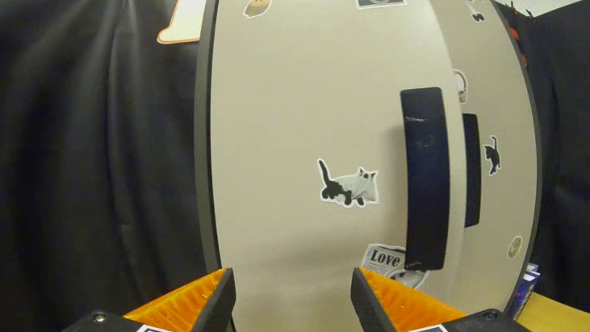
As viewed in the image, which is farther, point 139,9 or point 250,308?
point 139,9

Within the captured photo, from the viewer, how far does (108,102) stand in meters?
0.538

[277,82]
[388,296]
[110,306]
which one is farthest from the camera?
[110,306]

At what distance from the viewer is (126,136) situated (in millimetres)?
577

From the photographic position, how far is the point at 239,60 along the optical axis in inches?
10.17

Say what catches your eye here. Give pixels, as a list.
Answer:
- dark handle (425,176)

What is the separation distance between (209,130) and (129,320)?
0.232 meters

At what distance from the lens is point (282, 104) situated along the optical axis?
0.244 meters

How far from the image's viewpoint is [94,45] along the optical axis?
0.468 m

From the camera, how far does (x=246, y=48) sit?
0.840 ft

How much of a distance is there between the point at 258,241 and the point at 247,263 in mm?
35

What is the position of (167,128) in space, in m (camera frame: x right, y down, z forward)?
(-0.333, -0.111, 0.609)

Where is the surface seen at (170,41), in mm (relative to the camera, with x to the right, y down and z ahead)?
(-342, -387, 574)

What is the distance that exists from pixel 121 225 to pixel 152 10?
727mm

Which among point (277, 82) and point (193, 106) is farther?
point (193, 106)

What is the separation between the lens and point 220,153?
264mm

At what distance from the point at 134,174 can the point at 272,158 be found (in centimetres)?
52.5

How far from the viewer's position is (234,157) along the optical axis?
0.853ft
